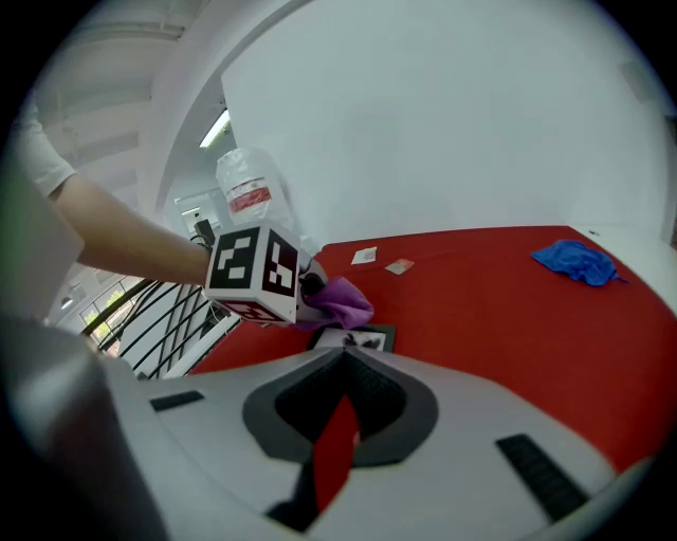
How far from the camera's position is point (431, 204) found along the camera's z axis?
564 millimetres

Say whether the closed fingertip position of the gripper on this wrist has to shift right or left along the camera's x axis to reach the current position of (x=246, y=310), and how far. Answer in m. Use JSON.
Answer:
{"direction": "left", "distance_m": 0.081}

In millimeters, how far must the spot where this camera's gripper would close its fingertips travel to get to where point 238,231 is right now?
124

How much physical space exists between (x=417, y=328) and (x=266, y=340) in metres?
0.33

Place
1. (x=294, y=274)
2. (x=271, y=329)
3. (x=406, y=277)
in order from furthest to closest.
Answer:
1. (x=406, y=277)
2. (x=271, y=329)
3. (x=294, y=274)

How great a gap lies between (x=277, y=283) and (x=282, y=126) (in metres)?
0.90

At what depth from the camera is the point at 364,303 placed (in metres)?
0.26

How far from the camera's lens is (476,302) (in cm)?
25.9

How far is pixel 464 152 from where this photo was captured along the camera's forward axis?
416mm

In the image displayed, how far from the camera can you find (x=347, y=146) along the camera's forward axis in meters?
0.57

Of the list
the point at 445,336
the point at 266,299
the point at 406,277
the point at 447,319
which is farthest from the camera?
the point at 406,277

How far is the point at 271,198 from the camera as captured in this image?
628 mm

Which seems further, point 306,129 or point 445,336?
point 306,129

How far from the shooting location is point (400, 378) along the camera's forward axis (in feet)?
0.21

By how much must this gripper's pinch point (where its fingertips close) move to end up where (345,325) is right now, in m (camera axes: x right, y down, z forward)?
(0.014, 0.035, 0.132)

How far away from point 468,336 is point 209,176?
533.1 cm

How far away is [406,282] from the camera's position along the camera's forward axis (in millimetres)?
388

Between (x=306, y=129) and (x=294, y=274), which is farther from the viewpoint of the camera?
(x=306, y=129)

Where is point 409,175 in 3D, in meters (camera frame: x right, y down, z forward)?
(0.269, -0.364, 0.544)

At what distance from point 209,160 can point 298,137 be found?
14.314 feet

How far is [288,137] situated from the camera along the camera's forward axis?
2.088 feet

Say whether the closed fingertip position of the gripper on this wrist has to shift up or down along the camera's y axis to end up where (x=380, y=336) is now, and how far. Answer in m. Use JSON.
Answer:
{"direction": "down", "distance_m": 0.062}

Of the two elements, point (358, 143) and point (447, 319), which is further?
point (358, 143)

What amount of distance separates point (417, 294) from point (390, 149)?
55.3 cm

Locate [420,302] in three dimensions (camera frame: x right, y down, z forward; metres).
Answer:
(0.168, 0.071, 0.314)

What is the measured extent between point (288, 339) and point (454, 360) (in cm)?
31.3

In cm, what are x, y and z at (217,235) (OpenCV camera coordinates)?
(-12.4, -3.4, 13.5)
